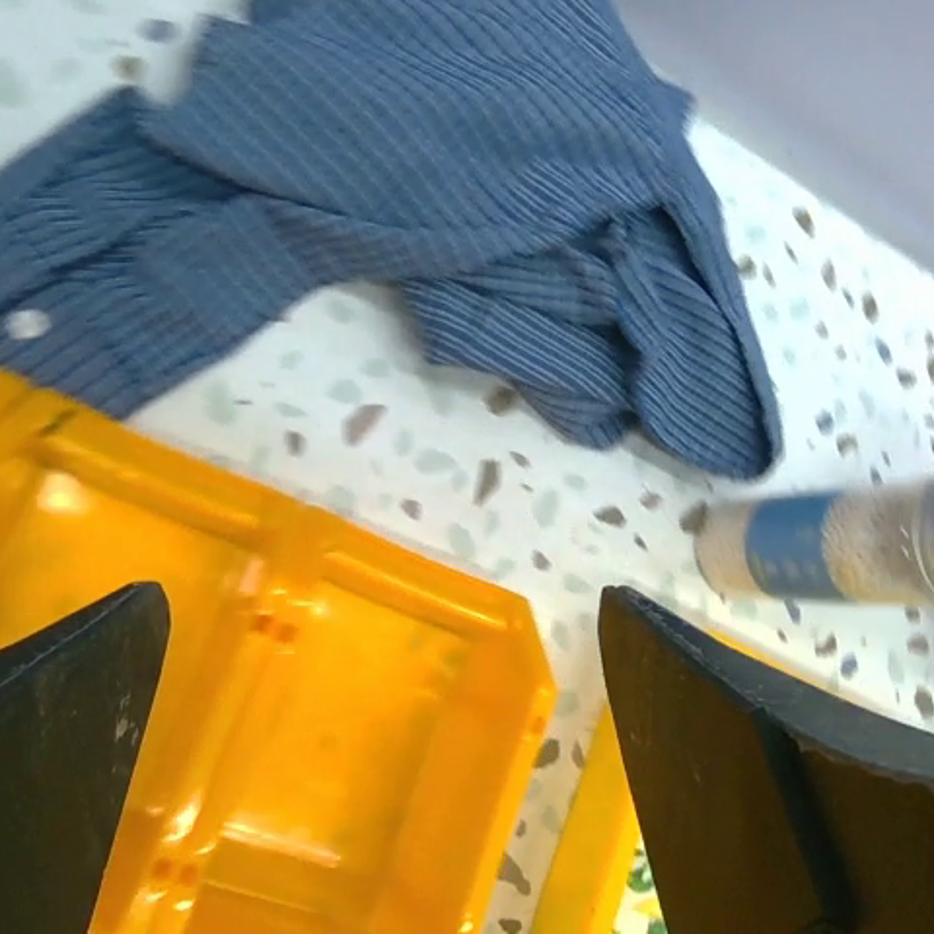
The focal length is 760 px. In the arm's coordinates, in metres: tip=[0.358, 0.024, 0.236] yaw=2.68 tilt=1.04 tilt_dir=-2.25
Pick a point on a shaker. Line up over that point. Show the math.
Shaker: at (859, 547)
Going straight down, the gripper lands at: (262, 598)
Error right in the image ≈ 0.265 m
Error up in the image ≈ 0.024 m
Image right, in the arm's axes = (cos(yaw), sin(yaw)) = (cos(2.68), sin(2.68)) = (-0.895, 0.445)
Image up, in the arm's axes = (-sin(yaw), cos(yaw)) = (-0.445, -0.895)
Move = error right × image right + error up × image up = 0.265 × (-0.895, 0.445) + 0.024 × (-0.445, -0.895) = (-0.248, 0.096) m
Goal = tip + move = (0.358, 0.024) + (-0.248, 0.096) = (0.110, 0.120) m
Distance to move = √((-0.248)² + 0.096²) = 0.266 m
Lined up already (within 0.02 m)? 0.266 ≥ 0.02, so no
